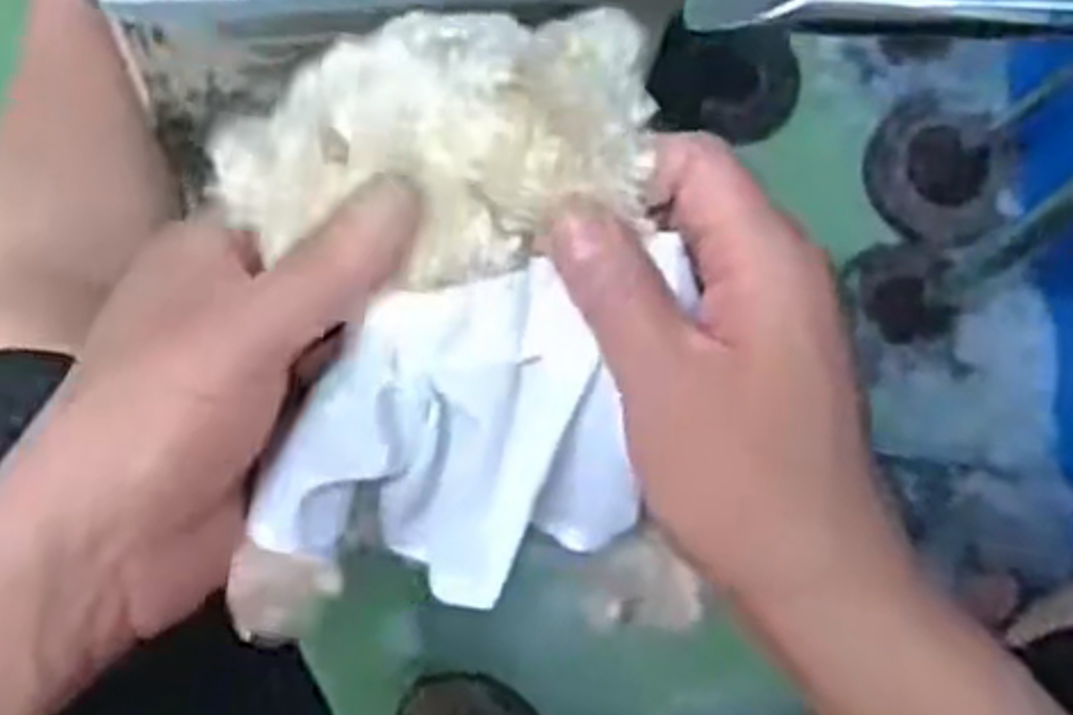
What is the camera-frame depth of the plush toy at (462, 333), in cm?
40.3
